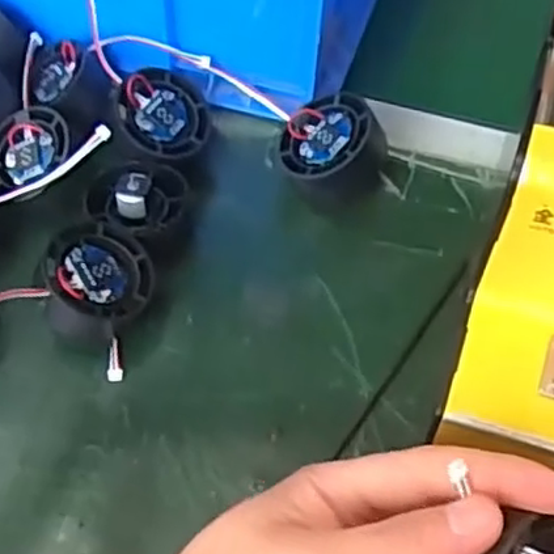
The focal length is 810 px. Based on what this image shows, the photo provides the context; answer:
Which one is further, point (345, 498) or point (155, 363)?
point (155, 363)

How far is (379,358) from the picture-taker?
386mm

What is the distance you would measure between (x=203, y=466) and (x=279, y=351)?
70mm

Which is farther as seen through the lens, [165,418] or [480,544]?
[165,418]

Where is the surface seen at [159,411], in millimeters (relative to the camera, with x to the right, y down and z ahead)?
(-54, 62, 367)

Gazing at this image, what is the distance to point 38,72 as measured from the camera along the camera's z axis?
467mm

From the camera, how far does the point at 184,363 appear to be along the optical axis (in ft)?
1.259

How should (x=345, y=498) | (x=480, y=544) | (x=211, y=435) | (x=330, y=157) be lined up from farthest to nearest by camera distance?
1. (x=330, y=157)
2. (x=211, y=435)
3. (x=345, y=498)
4. (x=480, y=544)

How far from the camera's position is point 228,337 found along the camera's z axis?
0.391m

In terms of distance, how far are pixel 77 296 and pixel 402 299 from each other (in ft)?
0.517

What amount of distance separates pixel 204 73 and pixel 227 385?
0.199 meters

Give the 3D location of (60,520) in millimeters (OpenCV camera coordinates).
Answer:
(-91, 103, 329)

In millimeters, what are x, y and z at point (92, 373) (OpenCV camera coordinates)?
(-88, 46, 380)

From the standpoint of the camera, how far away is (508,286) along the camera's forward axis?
31.1 cm

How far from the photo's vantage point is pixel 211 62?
1.545ft

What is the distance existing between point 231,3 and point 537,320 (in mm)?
247

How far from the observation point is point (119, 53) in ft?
1.617

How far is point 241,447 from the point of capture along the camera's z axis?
0.356 meters

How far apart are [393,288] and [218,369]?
0.098 metres

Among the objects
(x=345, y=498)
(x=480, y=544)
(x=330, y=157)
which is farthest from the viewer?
(x=330, y=157)

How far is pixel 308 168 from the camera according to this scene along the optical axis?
0.434m

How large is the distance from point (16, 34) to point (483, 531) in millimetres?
381
